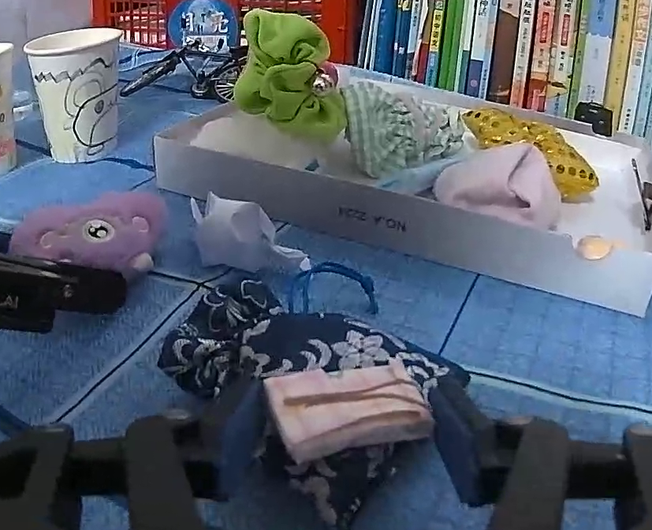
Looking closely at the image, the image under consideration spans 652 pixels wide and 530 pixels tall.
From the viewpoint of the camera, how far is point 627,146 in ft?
1.388

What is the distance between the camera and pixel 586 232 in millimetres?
324

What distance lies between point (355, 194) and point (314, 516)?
17.5 centimetres

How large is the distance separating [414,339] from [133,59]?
0.563 metres

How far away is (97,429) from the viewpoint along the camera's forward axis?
19.1 cm

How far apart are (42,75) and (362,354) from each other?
0.326 m

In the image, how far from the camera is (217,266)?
28.3cm

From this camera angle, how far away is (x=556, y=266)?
26.5cm

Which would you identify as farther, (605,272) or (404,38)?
(404,38)

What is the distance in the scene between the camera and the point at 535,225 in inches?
10.30

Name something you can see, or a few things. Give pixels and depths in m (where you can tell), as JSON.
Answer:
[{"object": "pink folded label", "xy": [350, 404], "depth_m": 0.140}, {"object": "navy floral pouch", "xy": [307, 361]}]

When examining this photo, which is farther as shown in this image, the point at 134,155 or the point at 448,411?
the point at 134,155

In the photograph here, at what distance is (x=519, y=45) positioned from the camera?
0.533 m

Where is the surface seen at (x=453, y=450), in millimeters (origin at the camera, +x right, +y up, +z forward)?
(24, -35, 106)

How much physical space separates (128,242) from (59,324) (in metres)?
0.048

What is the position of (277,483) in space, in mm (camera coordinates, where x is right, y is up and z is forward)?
(-15, -67, 173)

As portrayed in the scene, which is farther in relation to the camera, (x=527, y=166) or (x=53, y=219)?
(x=527, y=166)

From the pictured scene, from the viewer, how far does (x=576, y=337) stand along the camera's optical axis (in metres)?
0.243
